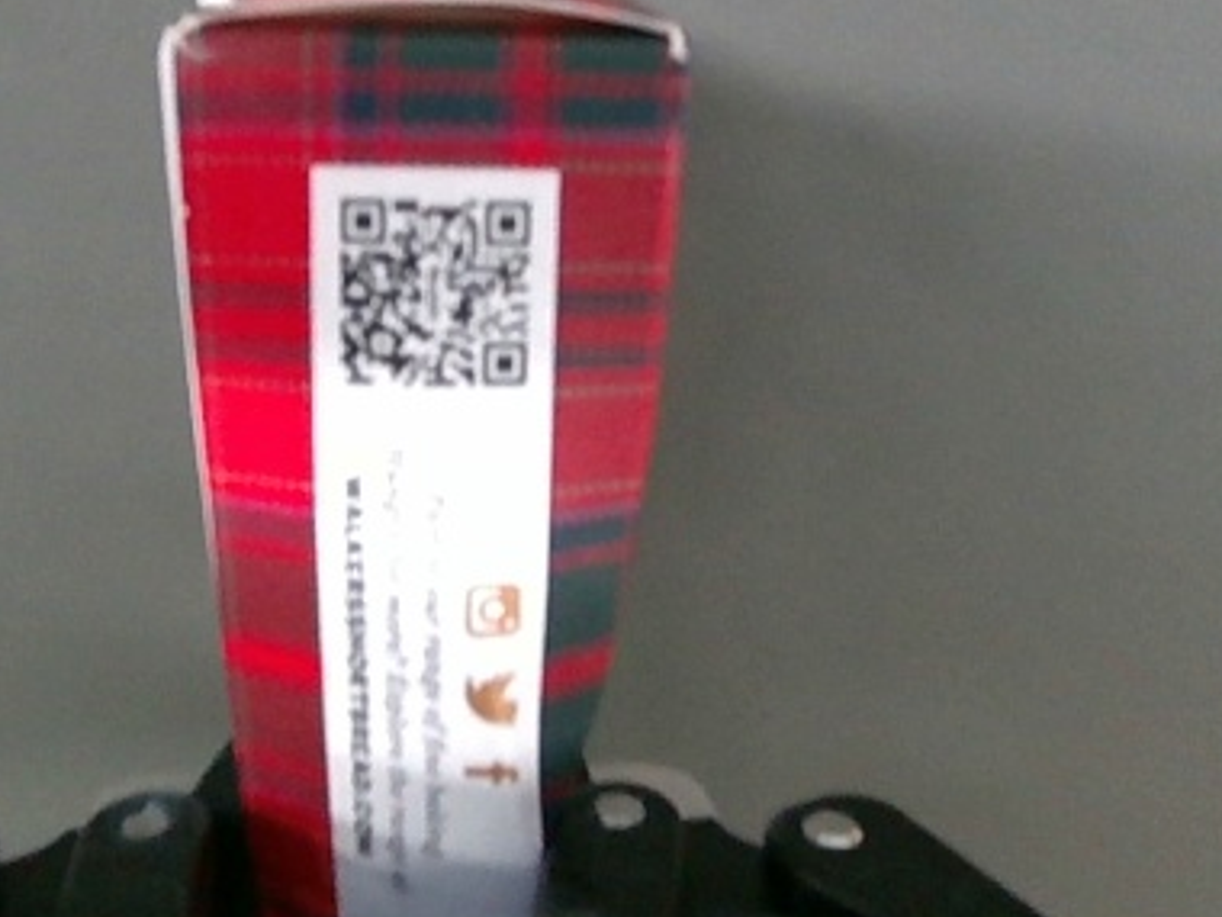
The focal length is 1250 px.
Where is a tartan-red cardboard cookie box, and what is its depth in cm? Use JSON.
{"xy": [442, 448], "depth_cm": 10.5}
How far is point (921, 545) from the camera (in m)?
0.332
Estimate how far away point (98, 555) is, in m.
0.337
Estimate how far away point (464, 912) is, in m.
0.116
